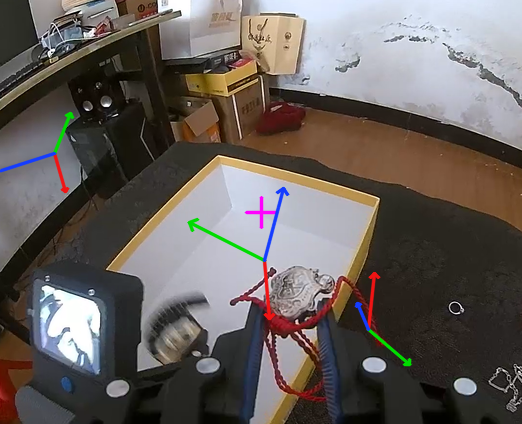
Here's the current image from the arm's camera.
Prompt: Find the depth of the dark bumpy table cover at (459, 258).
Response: 37.5 cm

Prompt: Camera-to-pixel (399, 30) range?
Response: 114.7 cm

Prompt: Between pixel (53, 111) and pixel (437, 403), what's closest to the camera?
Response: pixel (437, 403)

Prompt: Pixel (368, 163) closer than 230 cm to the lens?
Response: yes

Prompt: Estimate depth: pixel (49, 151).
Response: 108.2 cm

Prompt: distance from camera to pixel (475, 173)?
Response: 117.2 cm

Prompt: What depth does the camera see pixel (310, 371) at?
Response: 26.2 cm

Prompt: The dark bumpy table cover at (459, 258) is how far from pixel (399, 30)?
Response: 129.4 cm

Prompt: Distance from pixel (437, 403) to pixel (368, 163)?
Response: 133.9 cm

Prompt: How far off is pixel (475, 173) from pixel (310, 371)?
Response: 139.8 cm

